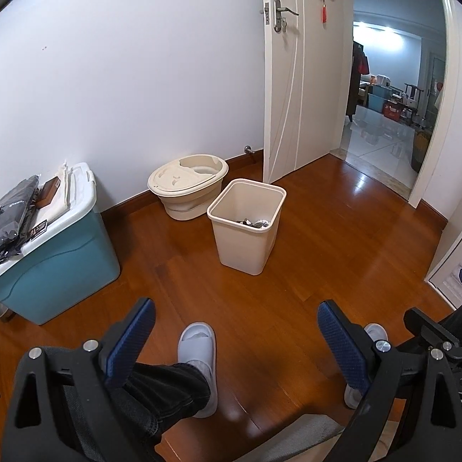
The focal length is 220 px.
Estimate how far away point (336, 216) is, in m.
1.021
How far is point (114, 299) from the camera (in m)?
0.741
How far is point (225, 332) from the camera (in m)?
0.658
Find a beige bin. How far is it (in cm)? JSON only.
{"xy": [245, 247], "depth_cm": 70.7}
